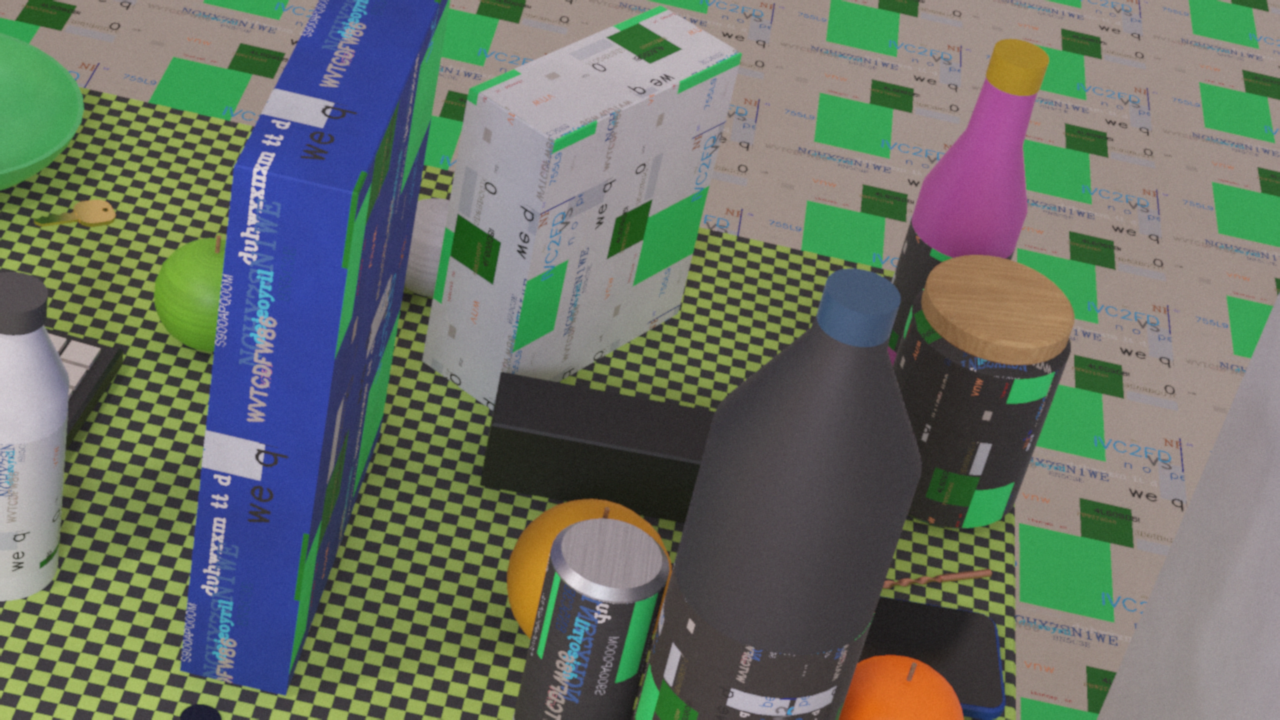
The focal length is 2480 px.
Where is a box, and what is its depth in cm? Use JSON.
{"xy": [577, 201], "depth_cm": 130.5}
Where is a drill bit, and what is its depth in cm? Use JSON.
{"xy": [941, 578], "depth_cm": 132.1}
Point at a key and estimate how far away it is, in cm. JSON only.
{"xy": [82, 215], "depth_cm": 143.2}
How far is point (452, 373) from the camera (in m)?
1.375
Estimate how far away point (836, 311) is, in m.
0.962
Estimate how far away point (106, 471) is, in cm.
126.9
